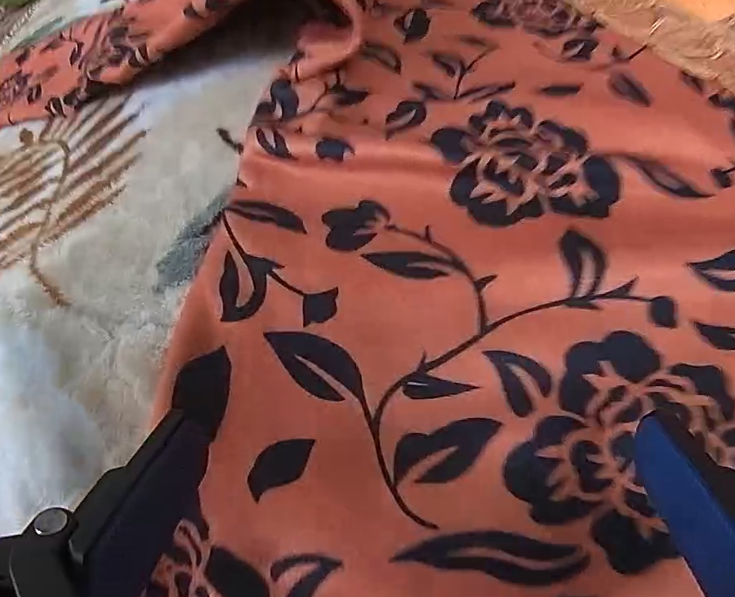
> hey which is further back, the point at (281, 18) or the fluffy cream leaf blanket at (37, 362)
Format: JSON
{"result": "point at (281, 18)"}
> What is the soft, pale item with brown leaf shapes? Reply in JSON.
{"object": "blanket"}
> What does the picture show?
A gripper is held over an orange floral fabric spread on a cream blanket with a leaf pattern.
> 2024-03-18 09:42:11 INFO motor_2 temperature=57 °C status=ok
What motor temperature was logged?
The logged motor temperature was 57 °C.
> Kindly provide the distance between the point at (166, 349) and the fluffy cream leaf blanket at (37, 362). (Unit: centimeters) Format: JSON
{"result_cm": 5.4}
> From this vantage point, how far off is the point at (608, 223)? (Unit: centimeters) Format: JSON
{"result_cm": 15.9}
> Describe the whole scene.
A smooth orange fabric with dark navy flowers, leaves and vines lies across a fluffy cream blanket with a brown leaf pattern. Two gripper fingers with dark and blue surfaces reach in from the bottom corners. A tan textured material is partly visible at the upper right.
